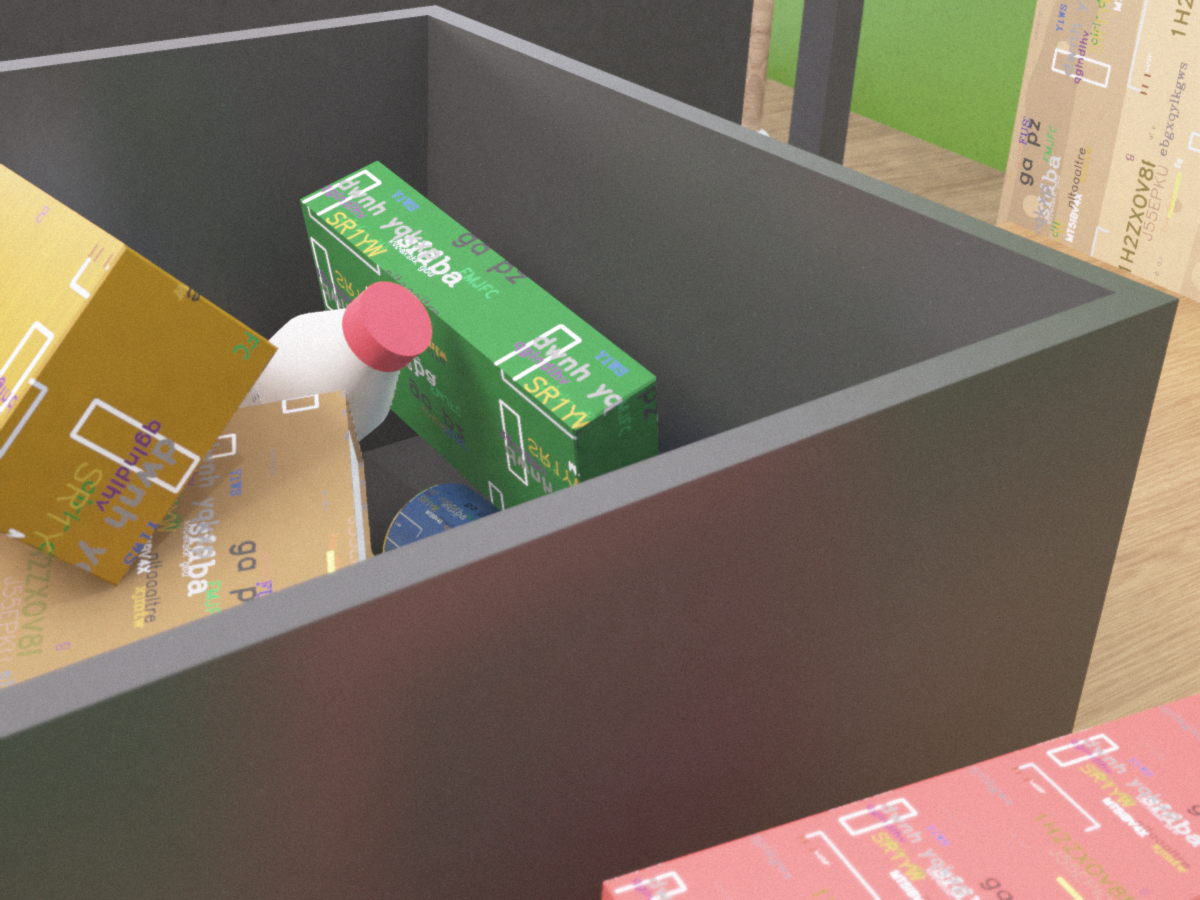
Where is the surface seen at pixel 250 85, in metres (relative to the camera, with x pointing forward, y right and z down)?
(0.689, -0.150, -0.157)

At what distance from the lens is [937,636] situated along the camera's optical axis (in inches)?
18.57

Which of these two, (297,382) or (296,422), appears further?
(297,382)

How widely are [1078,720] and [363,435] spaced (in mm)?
313

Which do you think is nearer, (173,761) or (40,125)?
(173,761)

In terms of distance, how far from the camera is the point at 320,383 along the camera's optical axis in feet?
1.90

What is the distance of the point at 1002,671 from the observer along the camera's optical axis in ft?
1.67

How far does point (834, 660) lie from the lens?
0.44 m

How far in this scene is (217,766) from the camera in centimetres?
31.2

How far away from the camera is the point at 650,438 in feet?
1.94

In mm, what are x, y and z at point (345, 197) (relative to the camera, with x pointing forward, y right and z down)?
(654, -104, -103)

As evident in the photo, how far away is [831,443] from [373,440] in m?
0.45

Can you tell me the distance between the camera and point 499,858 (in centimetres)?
38.1

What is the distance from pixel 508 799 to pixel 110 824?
10.2cm

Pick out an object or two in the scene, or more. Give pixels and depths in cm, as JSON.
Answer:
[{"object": "box", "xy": [487, 349], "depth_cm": 58.6}]

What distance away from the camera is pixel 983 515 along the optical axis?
1.508ft

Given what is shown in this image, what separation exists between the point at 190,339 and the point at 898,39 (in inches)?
133.06

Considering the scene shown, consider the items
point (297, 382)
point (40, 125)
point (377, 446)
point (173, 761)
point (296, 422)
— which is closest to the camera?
point (173, 761)
